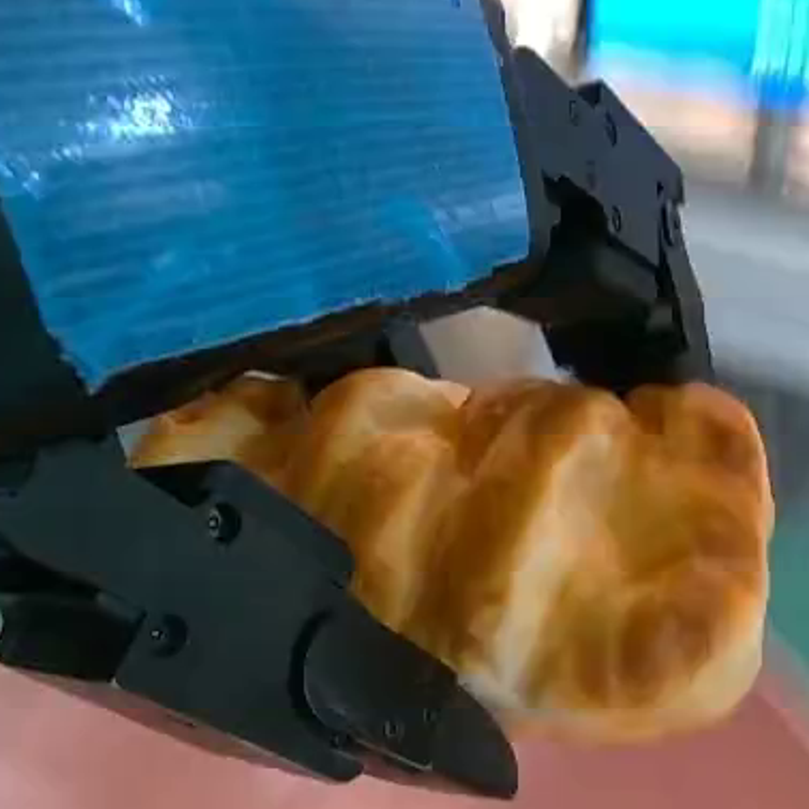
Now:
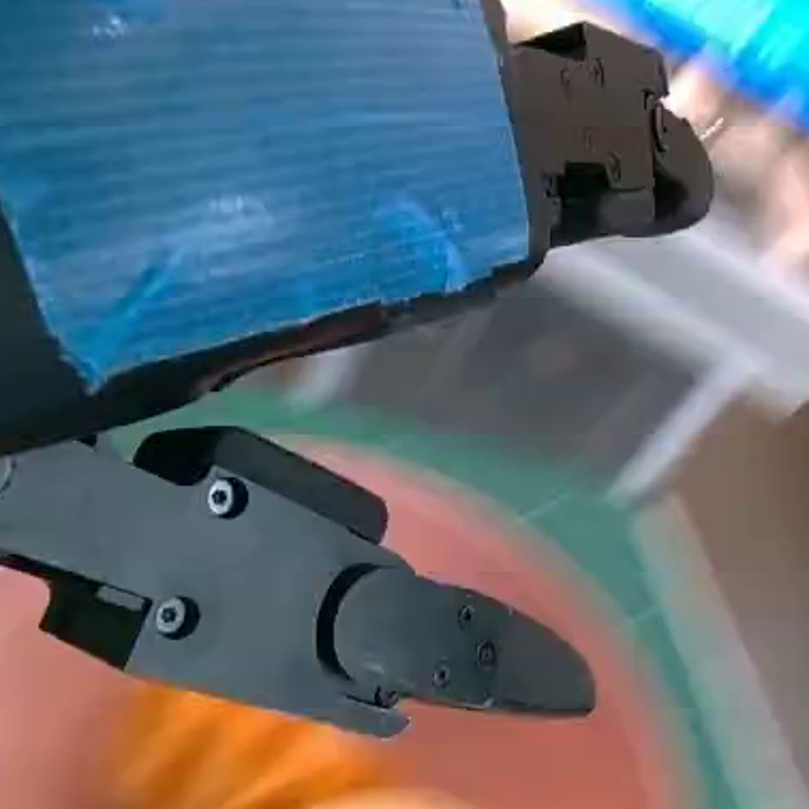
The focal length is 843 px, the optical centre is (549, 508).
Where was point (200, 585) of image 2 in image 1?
on the gripper
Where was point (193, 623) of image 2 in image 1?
on the gripper
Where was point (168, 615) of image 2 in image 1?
on the gripper
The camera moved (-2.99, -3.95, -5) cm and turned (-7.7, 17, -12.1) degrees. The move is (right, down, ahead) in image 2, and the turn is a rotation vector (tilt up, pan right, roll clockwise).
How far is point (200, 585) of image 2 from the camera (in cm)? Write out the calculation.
Match in image 1: it moves with the camera, so can't triangulate
Estimated depth ≈ 8.2 cm
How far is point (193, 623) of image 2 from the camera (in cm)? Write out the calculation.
Match in image 1: it moves with the camera, so can't triangulate
Estimated depth ≈ 8.2 cm
